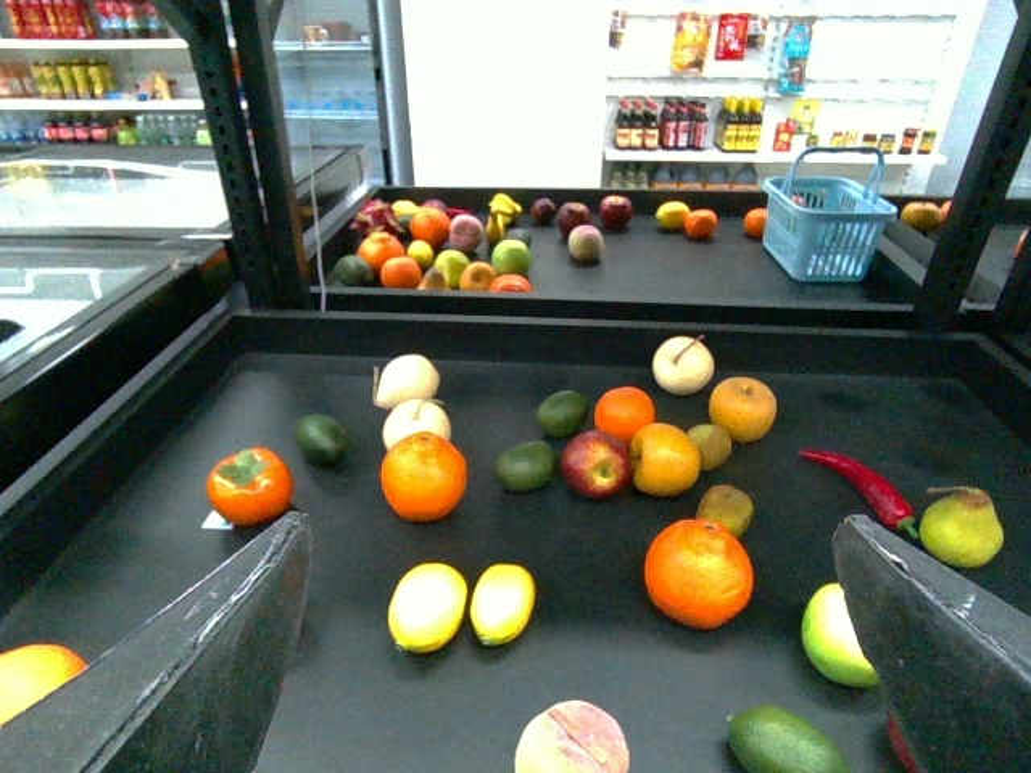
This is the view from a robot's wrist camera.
Seen from the camera, the green pear lies at a depth of 26.0 inches.
The depth of the persimmon is 27.6 inches.
The span of the dark avocado from edge to edge is 3.0 inches.
